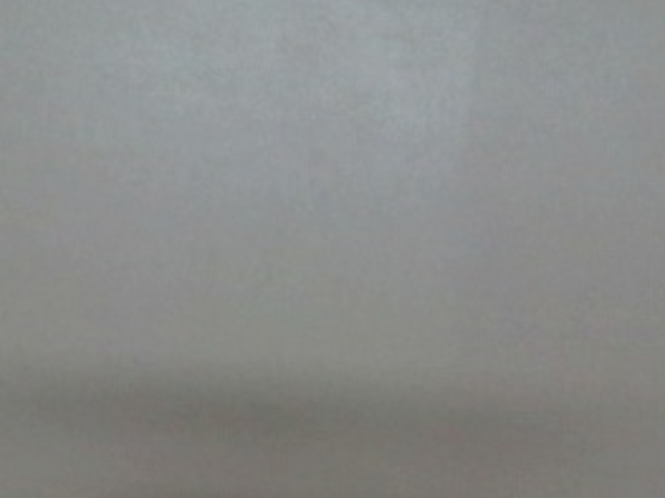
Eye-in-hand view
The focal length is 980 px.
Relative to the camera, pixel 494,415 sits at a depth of 0.537 m.
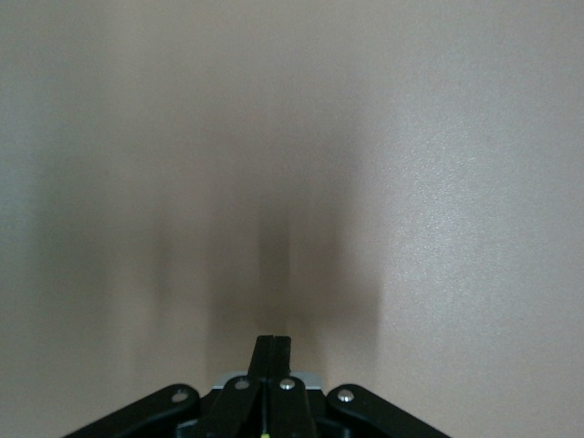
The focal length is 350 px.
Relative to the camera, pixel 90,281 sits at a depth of 0.169 m.
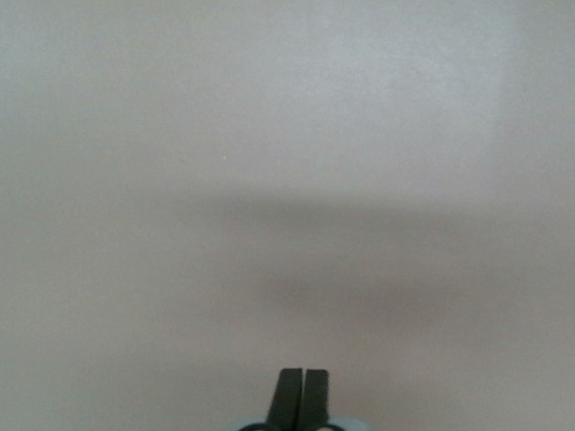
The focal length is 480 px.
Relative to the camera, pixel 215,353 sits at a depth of 0.516 m.
